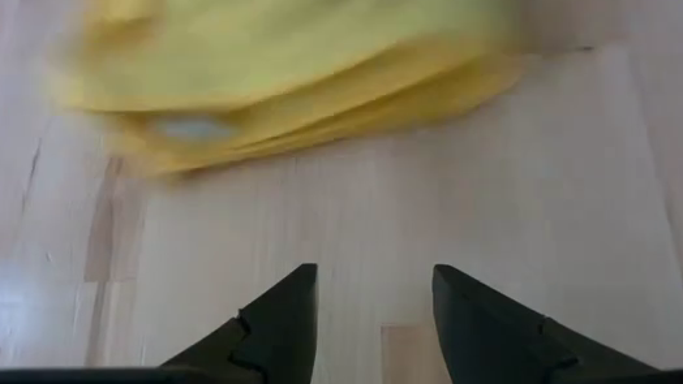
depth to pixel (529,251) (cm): 13
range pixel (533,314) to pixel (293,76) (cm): 11
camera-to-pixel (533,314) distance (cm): 8
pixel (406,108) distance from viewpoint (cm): 15
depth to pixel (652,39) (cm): 15
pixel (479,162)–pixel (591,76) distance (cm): 5
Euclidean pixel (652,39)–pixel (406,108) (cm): 9
